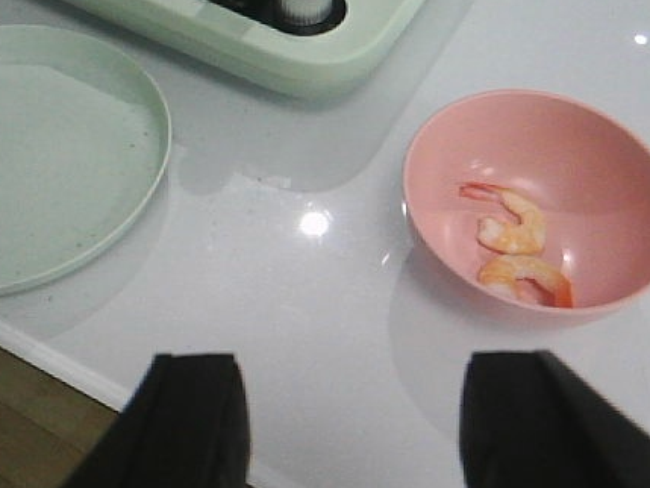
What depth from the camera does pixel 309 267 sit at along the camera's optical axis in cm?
39.8

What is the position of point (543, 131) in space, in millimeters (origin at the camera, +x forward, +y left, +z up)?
(402, -119, 61)

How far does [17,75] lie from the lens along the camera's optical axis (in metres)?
0.451

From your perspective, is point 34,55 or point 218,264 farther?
point 34,55

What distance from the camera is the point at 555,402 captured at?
99 mm

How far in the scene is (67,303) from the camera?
0.377 meters

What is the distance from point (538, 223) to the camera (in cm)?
40.7

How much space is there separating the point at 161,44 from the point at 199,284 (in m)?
0.159

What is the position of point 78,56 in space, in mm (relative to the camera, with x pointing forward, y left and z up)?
(450, 149, 113)

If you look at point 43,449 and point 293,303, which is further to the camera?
point 43,449

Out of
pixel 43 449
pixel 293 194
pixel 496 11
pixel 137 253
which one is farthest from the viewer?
pixel 43 449

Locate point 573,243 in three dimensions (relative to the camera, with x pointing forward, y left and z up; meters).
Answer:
(0.398, -0.133, 0.001)

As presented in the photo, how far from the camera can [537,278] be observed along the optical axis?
0.383 m

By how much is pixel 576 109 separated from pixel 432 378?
16.0 centimetres

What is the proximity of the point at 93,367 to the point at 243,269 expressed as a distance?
0.087 meters

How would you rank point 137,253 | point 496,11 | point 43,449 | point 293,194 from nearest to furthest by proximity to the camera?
point 137,253
point 293,194
point 496,11
point 43,449

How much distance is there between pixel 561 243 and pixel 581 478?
0.329 metres

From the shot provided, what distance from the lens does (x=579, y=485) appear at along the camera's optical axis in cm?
8.6

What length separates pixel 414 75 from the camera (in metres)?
0.479

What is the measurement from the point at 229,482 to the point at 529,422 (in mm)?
41

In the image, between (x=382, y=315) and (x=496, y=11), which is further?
(x=496, y=11)

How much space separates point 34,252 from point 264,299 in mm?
119

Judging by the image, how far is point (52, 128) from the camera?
1.414 ft
